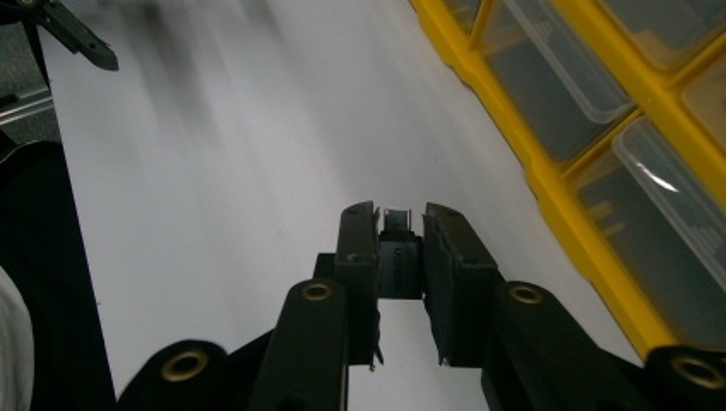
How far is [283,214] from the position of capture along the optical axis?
27.0 centimetres

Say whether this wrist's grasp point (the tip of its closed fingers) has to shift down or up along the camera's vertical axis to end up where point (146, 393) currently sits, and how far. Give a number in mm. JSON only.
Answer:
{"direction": "down", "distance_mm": 20}

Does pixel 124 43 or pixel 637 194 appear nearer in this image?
pixel 637 194

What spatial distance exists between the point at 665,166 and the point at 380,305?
0.558 ft

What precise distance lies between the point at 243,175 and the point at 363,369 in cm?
16.2

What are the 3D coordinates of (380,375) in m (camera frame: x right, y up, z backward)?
(0.012, -0.107, -0.233)

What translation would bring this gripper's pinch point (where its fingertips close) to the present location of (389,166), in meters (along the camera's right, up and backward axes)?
(0.012, 0.035, -0.170)

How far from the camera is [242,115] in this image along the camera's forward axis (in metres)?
0.300

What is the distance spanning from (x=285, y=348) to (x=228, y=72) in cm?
30.9

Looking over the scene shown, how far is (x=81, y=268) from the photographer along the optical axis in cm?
31.0

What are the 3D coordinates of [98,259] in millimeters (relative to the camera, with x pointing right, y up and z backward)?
(-186, -38, -261)

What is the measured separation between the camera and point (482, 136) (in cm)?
29.0

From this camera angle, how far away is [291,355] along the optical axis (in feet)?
0.178

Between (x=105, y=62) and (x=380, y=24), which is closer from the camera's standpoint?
(x=105, y=62)

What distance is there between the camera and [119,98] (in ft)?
1.007

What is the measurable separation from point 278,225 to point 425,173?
0.115 meters

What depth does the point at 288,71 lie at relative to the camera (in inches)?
12.39

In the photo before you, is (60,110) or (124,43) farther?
(124,43)

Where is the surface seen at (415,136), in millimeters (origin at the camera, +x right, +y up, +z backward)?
(41, 54, -291)

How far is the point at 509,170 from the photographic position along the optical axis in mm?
279

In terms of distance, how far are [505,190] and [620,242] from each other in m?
0.079

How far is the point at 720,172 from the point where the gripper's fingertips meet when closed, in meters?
0.140

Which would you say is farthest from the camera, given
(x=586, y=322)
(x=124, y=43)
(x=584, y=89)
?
(x=124, y=43)

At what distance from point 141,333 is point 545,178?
28.9 centimetres

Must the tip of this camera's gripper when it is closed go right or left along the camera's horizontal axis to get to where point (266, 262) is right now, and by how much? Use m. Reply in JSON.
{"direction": "left", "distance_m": 0.075}

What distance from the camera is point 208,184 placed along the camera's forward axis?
0.280 m

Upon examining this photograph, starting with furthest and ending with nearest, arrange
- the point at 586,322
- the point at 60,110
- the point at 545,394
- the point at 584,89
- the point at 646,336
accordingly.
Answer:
the point at 60,110 → the point at 586,322 → the point at 646,336 → the point at 584,89 → the point at 545,394
